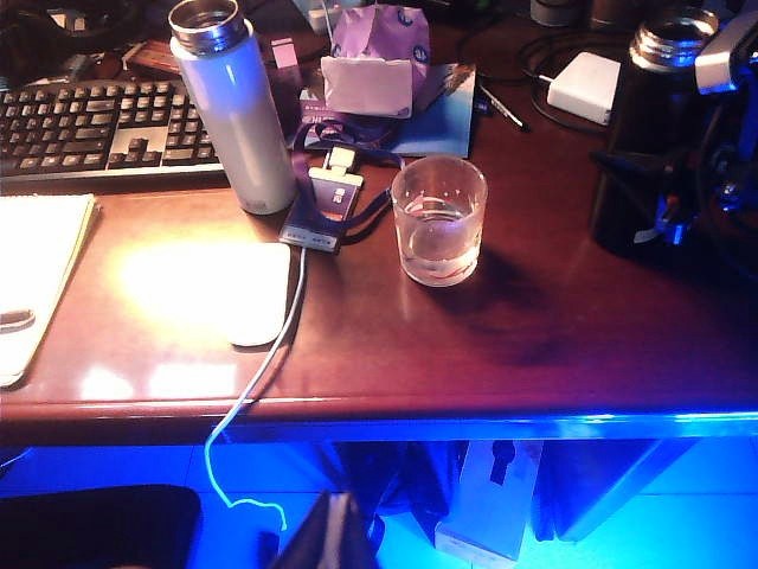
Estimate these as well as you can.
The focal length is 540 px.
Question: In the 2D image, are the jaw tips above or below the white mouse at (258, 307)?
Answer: below

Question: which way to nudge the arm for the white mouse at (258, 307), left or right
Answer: left

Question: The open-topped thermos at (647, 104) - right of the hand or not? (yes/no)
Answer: yes

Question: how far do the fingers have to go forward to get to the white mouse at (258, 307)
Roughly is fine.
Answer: about 35 cm

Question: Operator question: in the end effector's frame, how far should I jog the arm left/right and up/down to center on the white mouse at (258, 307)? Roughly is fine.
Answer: 11 cm left, then 17 cm down

